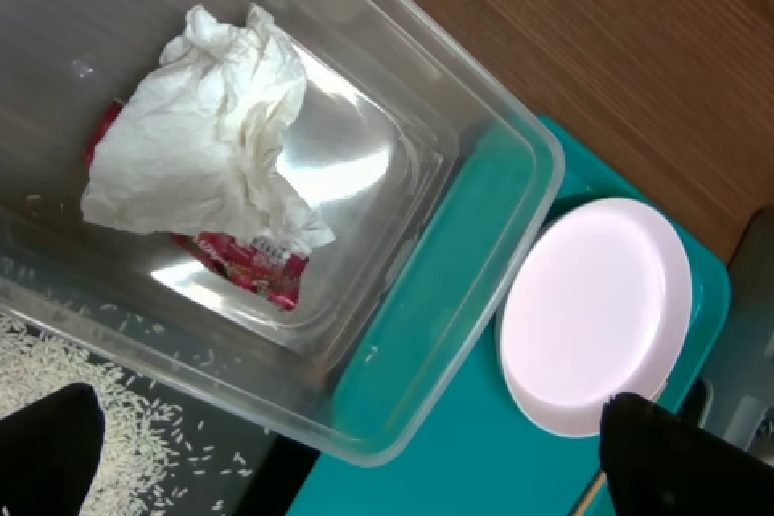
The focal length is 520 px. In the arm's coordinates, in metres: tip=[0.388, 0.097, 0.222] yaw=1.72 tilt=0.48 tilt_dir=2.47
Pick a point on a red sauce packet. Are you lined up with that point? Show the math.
Red sauce packet: pixel (258, 266)
Spot straight below the gripper: (225, 246)
Gap right in the picture ≈ 0.017 m
Gap up in the picture ≈ -0.012 m
Picture right, in the arm's axes = (cos(yaw), sin(yaw)) = (cos(1.72), sin(1.72)) = (-0.149, 0.989)
Picture up, in the arm's axes = (-sin(yaw), cos(yaw)) = (-0.989, -0.149)
Move = gap right × picture right + gap up × picture up = 0.017 × (-0.149, 0.989) + (-0.012) × (-0.989, -0.149) = (0.009, 0.019) m
Target = tip + move = (0.388, 0.097) + (0.009, 0.019) = (0.397, 0.116) m
Length of the move = √(0.009² + 0.019²) = 0.021 m
Lined up (within 0.02 m)? 0.021 ≥ 0.02, so no
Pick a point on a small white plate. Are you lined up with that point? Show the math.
Small white plate: pixel (597, 307)
Spot straight below the gripper: (225, 246)
Gap right in the picture ≈ 0.294 m
Gap up in the picture ≈ -0.070 m
Picture right, in the arm's axes = (cos(yaw), sin(yaw)) = (cos(1.72), sin(1.72)) = (-0.149, 0.989)
Picture up, in the arm's axes = (-sin(yaw), cos(yaw)) = (-0.989, -0.149)
Move = gap right × picture right + gap up × picture up = 0.294 × (-0.149, 0.989) + (-0.070) × (-0.989, -0.149) = (0.025, 0.301) m
Target = tip + move = (0.388, 0.097) + (0.025, 0.301) = (0.413, 0.398) m
Length of the move = √(0.025² + 0.301²) = 0.302 m
Lined up (within 0.02 m)? 0.302 ≥ 0.02, so no
